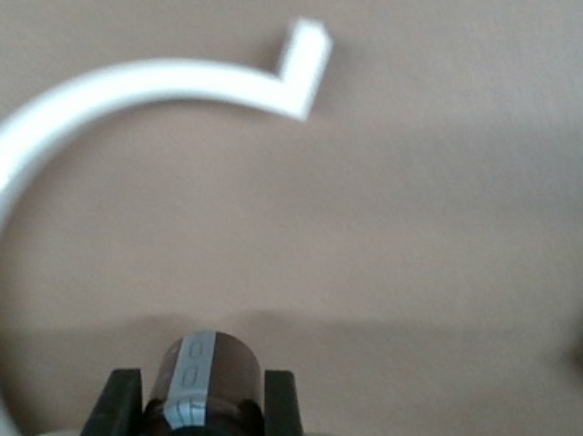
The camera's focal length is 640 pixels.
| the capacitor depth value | 132mm |
